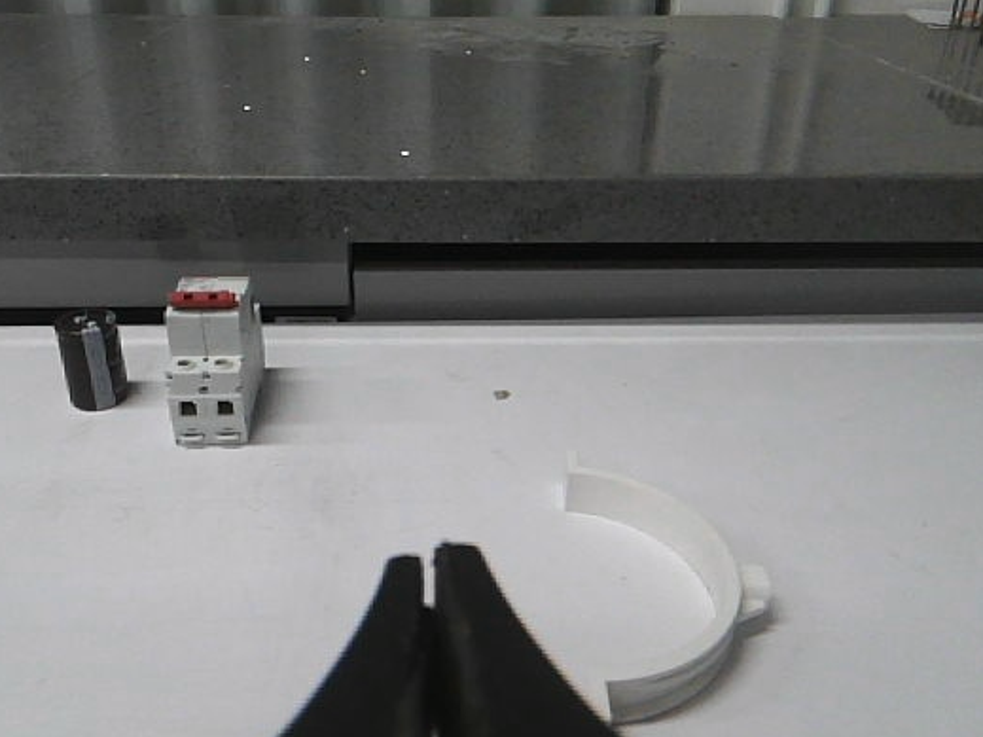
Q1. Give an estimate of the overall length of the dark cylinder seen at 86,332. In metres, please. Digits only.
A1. 0.052

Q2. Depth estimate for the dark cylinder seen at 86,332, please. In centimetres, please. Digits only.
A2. 47.3

